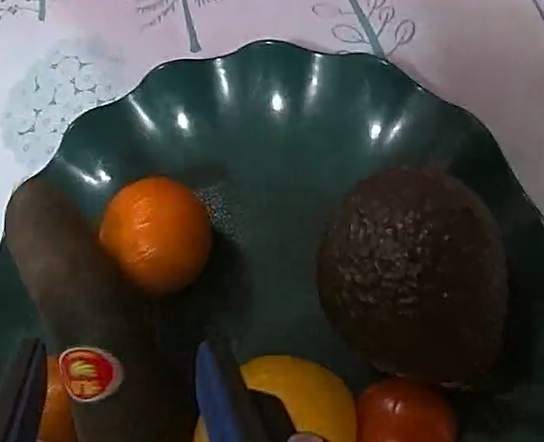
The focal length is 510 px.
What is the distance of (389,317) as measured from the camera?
0.135 metres

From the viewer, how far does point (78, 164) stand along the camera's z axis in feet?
0.700

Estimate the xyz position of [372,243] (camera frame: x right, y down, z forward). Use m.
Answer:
(0.028, 0.006, 0.137)

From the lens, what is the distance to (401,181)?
0.141 m

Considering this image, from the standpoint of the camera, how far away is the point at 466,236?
0.431 ft

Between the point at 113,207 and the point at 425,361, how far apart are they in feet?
0.398

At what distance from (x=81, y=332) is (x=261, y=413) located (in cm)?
8.1

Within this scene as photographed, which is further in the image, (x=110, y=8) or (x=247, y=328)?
(x=110, y=8)

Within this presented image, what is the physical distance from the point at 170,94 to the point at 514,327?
6.54 inches

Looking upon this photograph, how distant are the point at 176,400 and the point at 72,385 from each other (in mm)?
35

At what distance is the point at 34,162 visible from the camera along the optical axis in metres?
0.251

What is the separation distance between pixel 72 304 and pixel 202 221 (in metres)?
0.055

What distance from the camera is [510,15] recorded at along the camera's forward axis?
0.210 metres

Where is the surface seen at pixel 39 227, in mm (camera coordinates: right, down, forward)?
(-81, 2, 163)

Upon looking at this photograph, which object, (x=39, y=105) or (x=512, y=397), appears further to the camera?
(x=39, y=105)

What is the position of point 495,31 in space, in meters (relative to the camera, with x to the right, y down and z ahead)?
(0.111, -0.085, 0.209)

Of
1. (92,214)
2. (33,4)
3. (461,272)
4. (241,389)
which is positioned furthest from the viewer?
(33,4)

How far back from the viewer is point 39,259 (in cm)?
16.0

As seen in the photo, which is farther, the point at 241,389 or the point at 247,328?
the point at 247,328

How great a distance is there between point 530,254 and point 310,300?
0.275 ft

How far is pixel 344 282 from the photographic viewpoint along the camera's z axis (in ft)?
0.465

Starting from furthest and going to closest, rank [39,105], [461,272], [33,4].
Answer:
[33,4] > [39,105] > [461,272]

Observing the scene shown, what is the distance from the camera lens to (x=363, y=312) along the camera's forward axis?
0.454 ft
